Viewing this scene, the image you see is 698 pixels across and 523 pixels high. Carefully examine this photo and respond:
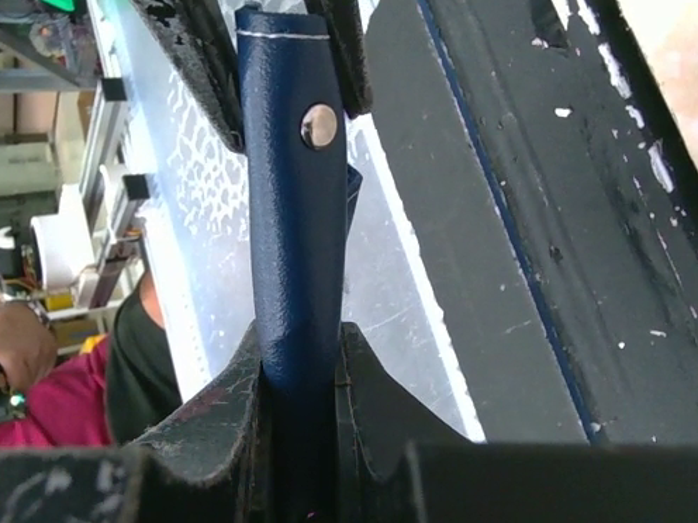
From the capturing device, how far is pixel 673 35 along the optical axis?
6.82 inches

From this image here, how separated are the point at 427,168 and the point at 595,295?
9.1cm

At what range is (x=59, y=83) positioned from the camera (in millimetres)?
3727

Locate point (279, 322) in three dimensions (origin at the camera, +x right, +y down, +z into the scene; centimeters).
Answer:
(-1.1, 1.0, 9.8)

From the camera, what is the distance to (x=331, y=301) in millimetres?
99

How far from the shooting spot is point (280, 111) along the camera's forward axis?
0.085 m

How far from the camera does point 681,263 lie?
0.183 m

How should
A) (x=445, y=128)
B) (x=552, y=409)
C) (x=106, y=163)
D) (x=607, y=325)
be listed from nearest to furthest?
(x=607, y=325)
(x=552, y=409)
(x=445, y=128)
(x=106, y=163)

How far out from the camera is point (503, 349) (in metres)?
0.245

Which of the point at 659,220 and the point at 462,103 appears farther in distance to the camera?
the point at 462,103

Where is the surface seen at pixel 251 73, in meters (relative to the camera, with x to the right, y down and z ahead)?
(-0.014, -0.026, 0.084)

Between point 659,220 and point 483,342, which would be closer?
point 659,220

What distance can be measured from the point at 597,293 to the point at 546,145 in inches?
2.12

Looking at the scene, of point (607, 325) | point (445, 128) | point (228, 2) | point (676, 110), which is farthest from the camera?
point (228, 2)

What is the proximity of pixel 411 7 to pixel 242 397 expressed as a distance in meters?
0.210

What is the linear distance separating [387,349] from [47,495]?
0.288 metres

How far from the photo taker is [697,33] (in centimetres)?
16.8

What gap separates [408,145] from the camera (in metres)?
0.273

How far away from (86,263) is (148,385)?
21.3 centimetres

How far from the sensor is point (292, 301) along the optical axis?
0.096 m

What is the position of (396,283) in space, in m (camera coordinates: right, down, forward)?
(0.023, 0.011, 0.301)

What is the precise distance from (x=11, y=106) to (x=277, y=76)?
557.9cm

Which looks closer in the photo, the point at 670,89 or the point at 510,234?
the point at 670,89
